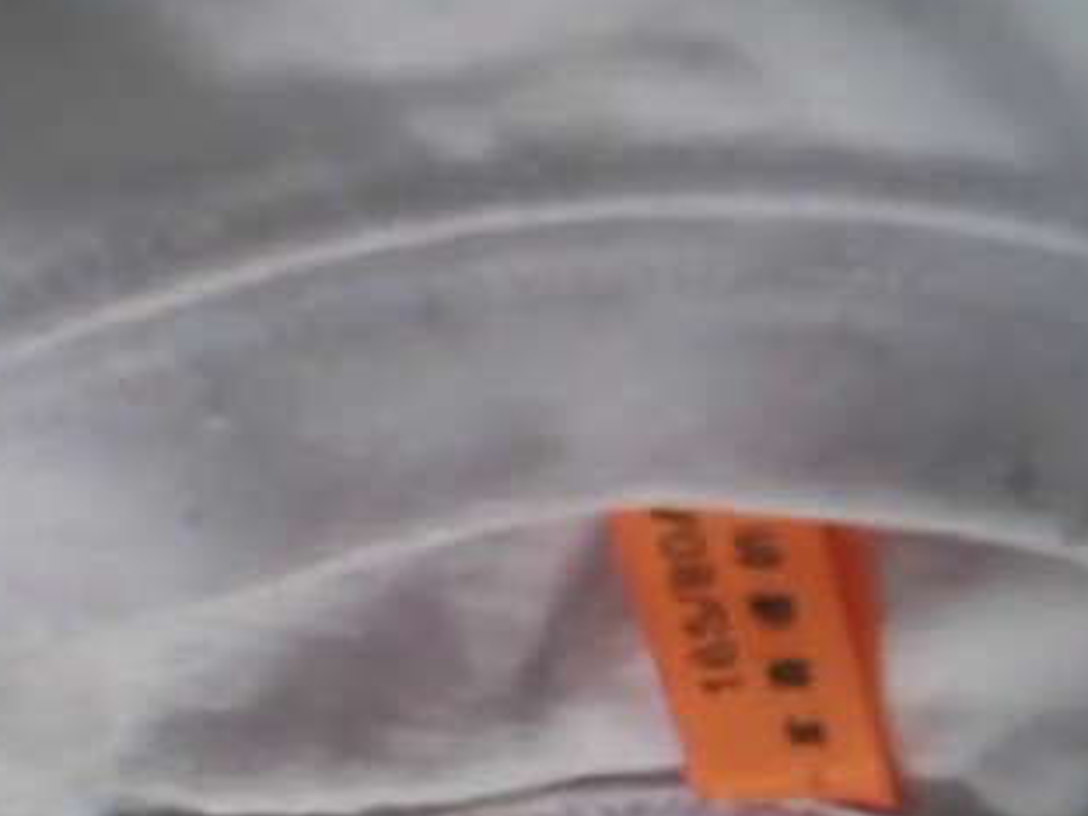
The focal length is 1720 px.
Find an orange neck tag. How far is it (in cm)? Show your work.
Position in the image: (757, 656)
Opposite edges: (659, 673), (878, 646)
Size in the image = √((878 - 659)² + (673 - 646)²) = 221 px
Real size ≈ 1.5 cm
Depth = focal length × real size / size in the image = 1720 × 1.5 / 221 = 11.7 cm
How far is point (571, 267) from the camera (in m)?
0.109
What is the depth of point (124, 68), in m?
0.105
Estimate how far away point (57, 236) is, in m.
0.107
